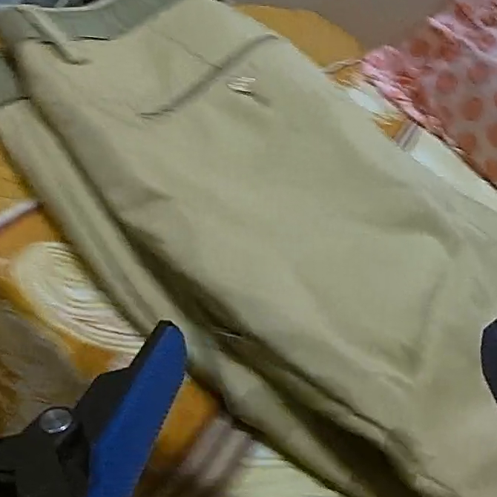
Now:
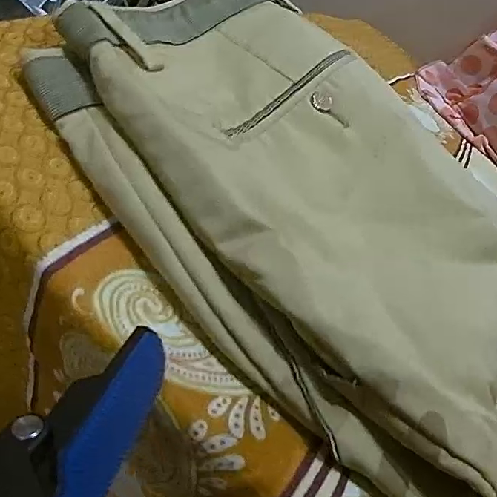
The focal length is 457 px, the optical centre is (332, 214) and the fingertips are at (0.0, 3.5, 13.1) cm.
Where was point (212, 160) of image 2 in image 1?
[121, 139]
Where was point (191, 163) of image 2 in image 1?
[100, 142]
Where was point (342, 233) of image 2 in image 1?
[252, 204]
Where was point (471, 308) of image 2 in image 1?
[393, 275]
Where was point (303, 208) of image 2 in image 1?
[213, 182]
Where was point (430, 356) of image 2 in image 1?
[338, 318]
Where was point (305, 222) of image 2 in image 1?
[215, 194]
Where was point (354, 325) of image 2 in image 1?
[252, 286]
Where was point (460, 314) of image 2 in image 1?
[378, 280]
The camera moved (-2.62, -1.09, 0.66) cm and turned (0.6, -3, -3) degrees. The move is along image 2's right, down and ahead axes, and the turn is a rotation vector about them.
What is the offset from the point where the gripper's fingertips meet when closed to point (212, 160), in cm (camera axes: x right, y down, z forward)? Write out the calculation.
Same point in image 1: (121, 139)
Lens distortion: too large to triangulate
Depth by eye ≈ 14.8 cm
Right of the camera = (x - centre x) · depth / focal length = (212 - 332) · 14.8 / 457 = -3.9 cm
Down from the camera = (y - centre y) · depth / focal length = (160 - 214) · 14.8 / 457 = -1.7 cm
From the fingertips = (right, down, depth) - fingertips = (-3.9, -1.7, 14.8) - (0.0, 3.5, 13.1) = (-3.9, -5.2, 1.7) cm
Would the fingertips close on that exact spot? no
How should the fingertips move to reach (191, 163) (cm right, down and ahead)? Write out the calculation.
Same point in image 1: (100, 142)
Lens distortion: too large to triangulate
Depth by eye ≈ 14.3 cm
Right of the camera ≈ -4.6 cm
Down from the camera ≈ -1.7 cm
From the fingertips = (right, down, depth) - fingertips = (-4.6, -1.7, 14.3) - (0.0, 3.5, 13.1) = (-4.6, -5.2, 1.2) cm
Would the fingertips close on that exact spot? no
